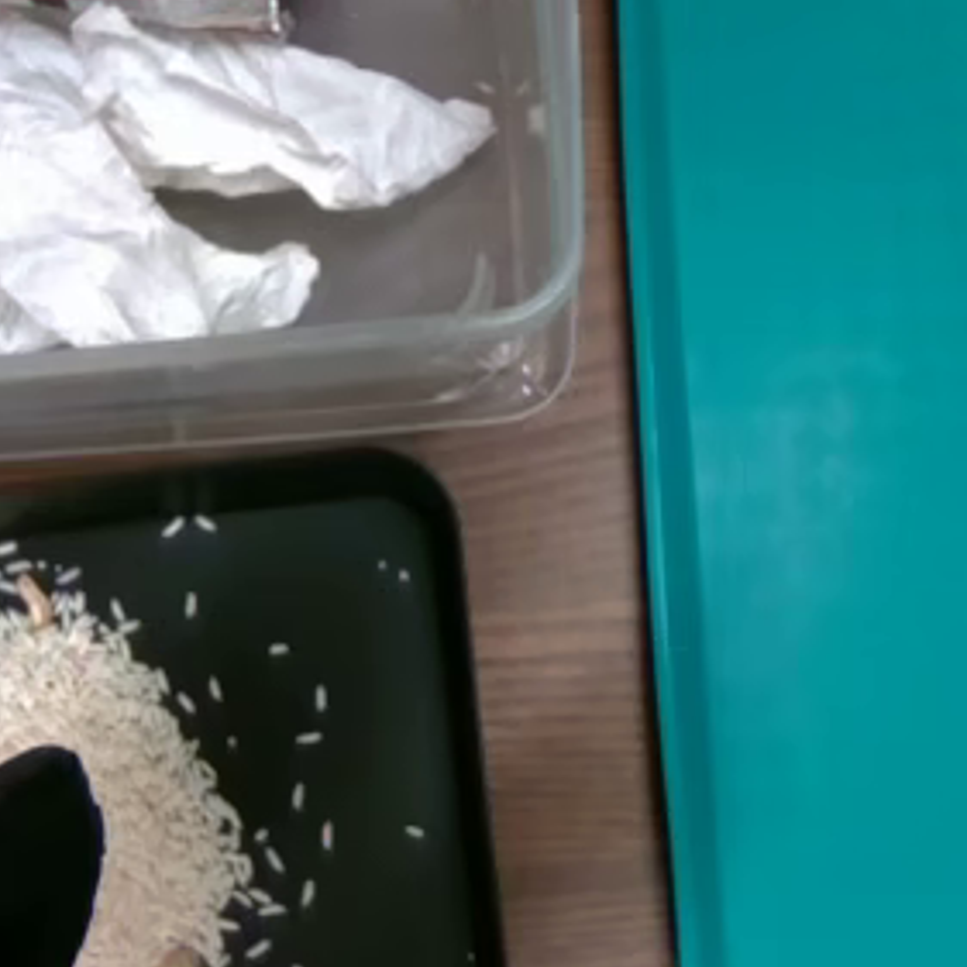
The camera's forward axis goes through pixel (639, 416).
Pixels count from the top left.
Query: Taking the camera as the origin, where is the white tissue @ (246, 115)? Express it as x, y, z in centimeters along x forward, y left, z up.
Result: (29.8, 10.4, 8.1)
